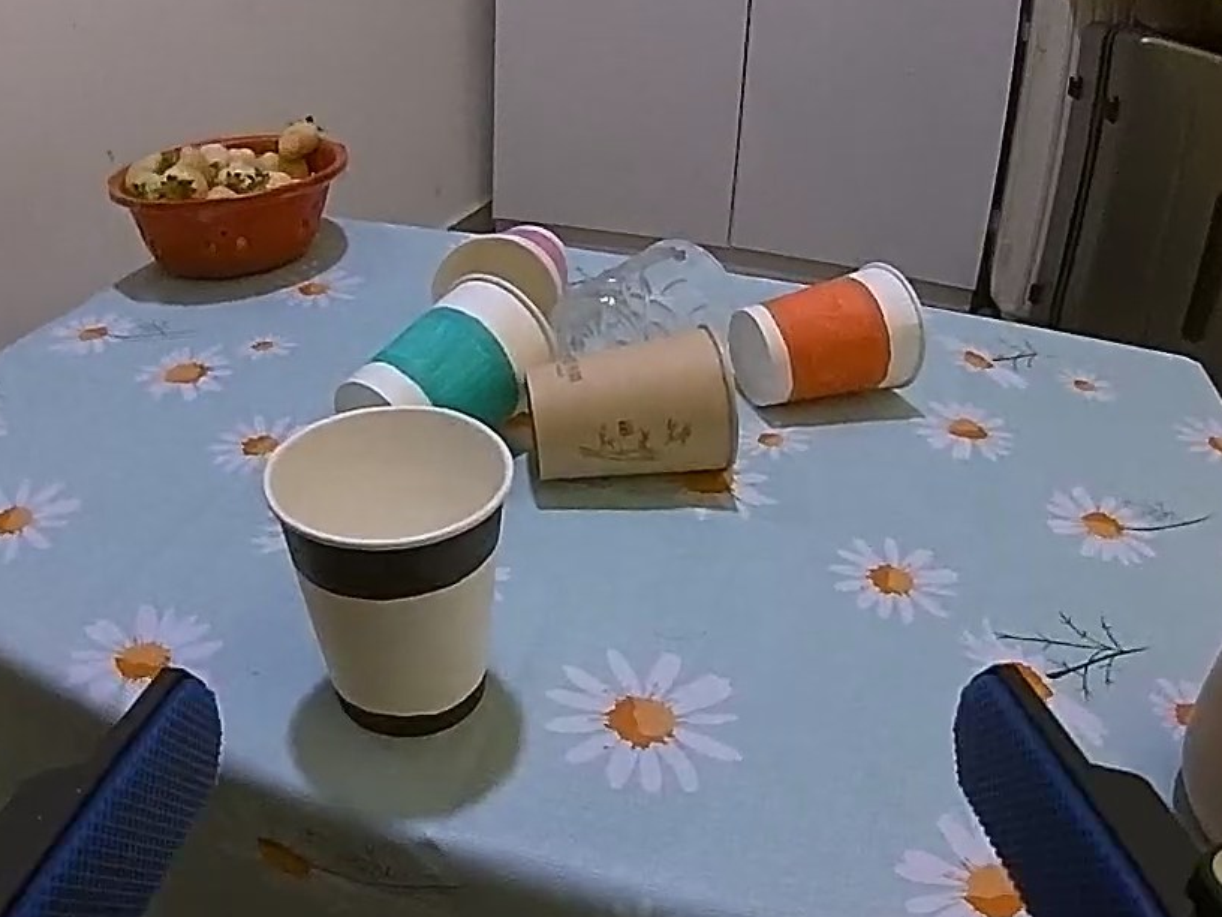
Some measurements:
If the orange cup at (854, 333) should be pushed away from the brown cup at (637, 408), do the fingers go on its right or left side in the camera image? left
If a vertical line swept across the image from right to left, which would it hit last: the brown cup at (637, 408) or the orange cup at (854, 333)? the brown cup
